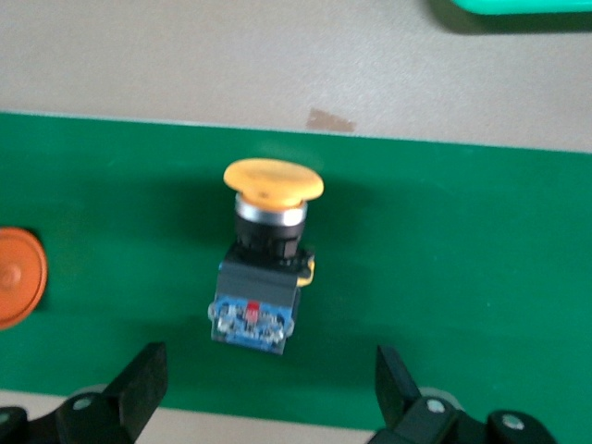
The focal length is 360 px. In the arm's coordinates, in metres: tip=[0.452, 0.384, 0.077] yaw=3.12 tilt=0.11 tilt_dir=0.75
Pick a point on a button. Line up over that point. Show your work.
Button: pixel (267, 259)
Spot straight below the gripper: (278, 340)
Error right in the image ≈ 0.000 m
Error up in the image ≈ 0.048 m
Image right, in the arm's axes = (cos(yaw), sin(yaw)) = (cos(3.12), sin(3.12)) = (-1.000, 0.022)
Image up, in the arm's axes = (-sin(yaw), cos(yaw)) = (-0.022, -1.000)
Move = error right · image right + error up · image up = 0.000 · (-1.000, 0.022) + 0.048 · (-0.022, -1.000) = (-0.001, -0.048) m
Target = tip + move = (0.452, 0.384) + (-0.001, -0.048) = (0.451, 0.336) m
Distance to move = √((-0.001)² + (-0.048)²) = 0.048 m
Lined up to begin with (within 0.02 m)? 0.048 ≥ 0.02, so no
